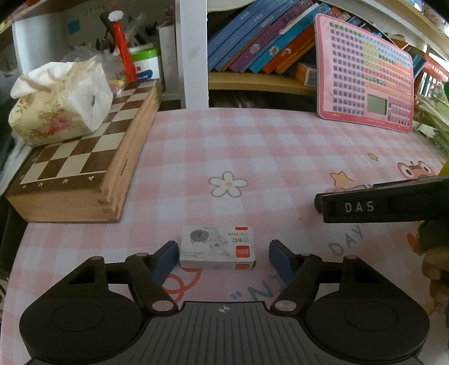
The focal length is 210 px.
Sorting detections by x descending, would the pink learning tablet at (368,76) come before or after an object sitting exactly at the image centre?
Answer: Before.
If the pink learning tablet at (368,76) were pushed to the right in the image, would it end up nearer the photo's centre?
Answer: No.
